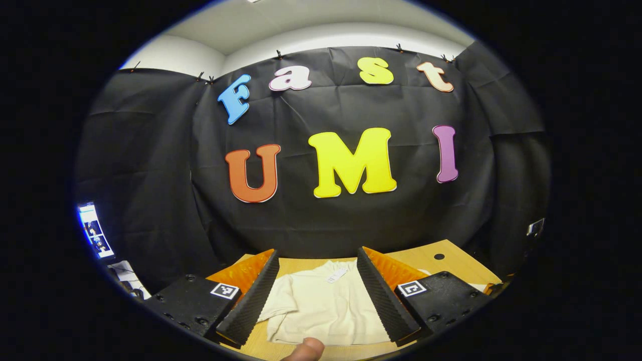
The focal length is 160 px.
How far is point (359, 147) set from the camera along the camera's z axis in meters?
0.613

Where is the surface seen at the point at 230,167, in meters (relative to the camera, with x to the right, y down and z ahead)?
(-0.449, -0.096, 0.711)

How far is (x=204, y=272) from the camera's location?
64.8 centimetres

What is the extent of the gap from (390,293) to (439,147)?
2.405 ft

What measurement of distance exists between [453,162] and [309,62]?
3.023 ft

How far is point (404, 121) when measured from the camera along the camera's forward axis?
58.5 centimetres

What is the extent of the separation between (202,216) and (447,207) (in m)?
1.262

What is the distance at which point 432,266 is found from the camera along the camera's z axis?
0.442 metres

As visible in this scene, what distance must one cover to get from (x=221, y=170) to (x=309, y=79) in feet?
2.246

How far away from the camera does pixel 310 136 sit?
641mm

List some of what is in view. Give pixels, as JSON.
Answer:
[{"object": "wooden table", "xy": [454, 265]}, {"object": "cream long-sleeved garment", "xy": [326, 308]}, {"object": "lit screen", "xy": [93, 230]}]

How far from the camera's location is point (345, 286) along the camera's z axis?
45.0 centimetres

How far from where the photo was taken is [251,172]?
697 millimetres

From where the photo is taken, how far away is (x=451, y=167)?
538 millimetres

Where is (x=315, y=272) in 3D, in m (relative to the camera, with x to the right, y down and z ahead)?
(-0.020, 0.405, 0.565)
